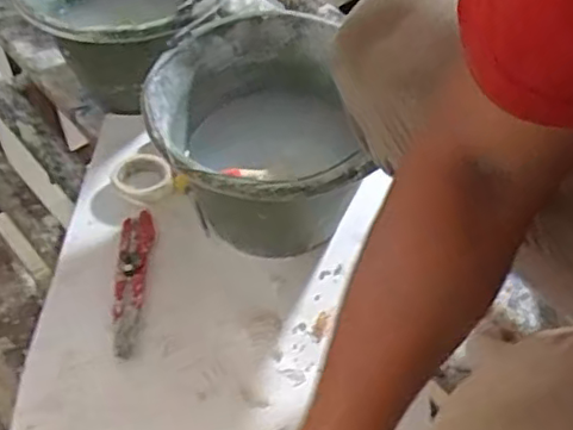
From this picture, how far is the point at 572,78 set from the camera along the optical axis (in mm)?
328

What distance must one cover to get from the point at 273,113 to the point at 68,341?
320mm

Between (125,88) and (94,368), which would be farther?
(125,88)

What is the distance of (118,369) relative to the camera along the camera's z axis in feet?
2.201

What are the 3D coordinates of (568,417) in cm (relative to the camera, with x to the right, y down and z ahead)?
(10.3, 7.4, 25.9)

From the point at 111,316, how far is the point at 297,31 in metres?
0.347

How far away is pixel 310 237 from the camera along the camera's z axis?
74.5cm

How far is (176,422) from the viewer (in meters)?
0.647

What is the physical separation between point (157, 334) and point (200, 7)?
34.4cm

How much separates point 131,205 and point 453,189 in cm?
45.0

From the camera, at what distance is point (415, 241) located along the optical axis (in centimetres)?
42.7

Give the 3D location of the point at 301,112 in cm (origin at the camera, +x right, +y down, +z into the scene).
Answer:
(1.7, -11.4, 79.6)

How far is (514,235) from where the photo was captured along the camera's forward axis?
1.405 ft

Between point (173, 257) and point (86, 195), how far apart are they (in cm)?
13.5

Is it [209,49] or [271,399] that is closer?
[271,399]

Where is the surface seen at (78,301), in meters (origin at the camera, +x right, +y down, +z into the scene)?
(-0.204, 0.085, 0.706)

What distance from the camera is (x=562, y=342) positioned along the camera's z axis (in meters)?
0.320

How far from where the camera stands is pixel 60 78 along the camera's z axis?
0.937 meters

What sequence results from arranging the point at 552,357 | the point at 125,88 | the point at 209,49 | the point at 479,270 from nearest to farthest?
the point at 552,357, the point at 479,270, the point at 209,49, the point at 125,88

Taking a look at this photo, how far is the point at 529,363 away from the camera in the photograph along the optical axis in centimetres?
30.1

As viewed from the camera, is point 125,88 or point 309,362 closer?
point 309,362

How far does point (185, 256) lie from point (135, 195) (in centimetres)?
9.7

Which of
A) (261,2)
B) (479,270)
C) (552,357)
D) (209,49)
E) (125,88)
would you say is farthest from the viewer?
(261,2)
